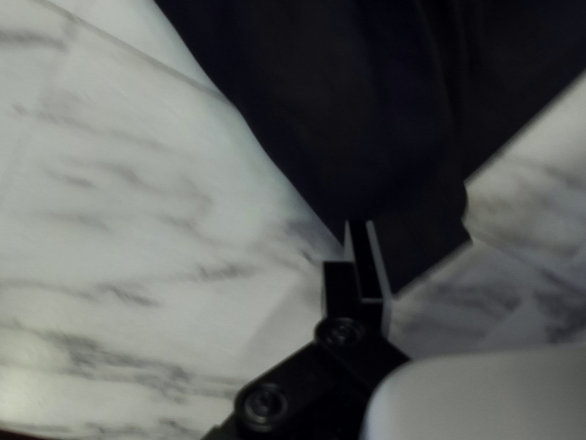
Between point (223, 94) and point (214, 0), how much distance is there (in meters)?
0.041

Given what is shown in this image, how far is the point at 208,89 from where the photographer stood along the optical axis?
232 millimetres

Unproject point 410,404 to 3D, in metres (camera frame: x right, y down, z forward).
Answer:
(0.017, 0.026, 0.072)

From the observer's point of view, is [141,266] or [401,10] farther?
[141,266]

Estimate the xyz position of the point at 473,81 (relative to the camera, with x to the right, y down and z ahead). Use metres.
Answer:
(0.084, -0.064, 0.239)

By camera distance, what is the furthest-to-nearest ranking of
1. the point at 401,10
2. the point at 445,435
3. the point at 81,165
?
the point at 81,165 > the point at 401,10 > the point at 445,435

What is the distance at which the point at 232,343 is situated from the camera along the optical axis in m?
0.324

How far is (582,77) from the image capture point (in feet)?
0.817

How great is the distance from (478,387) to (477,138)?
206mm

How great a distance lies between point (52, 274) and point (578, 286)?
32.4 centimetres

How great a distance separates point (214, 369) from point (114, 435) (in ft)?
0.312

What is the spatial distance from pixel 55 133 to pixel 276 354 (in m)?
0.190

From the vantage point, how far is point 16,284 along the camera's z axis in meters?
0.277

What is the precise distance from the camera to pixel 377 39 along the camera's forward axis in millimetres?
206

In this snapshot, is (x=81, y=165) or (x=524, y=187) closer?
(x=81, y=165)

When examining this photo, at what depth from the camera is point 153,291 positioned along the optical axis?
0.293 m

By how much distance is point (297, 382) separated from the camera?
0.099 m

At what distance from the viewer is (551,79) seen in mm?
243

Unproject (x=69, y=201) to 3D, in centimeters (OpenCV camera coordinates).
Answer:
(-11.0, -0.9, 25.4)

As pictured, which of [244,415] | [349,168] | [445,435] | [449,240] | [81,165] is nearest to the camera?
[445,435]

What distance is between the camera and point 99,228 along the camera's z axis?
26.5cm

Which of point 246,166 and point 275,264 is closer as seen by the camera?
point 246,166

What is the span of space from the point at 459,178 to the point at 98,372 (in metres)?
0.246
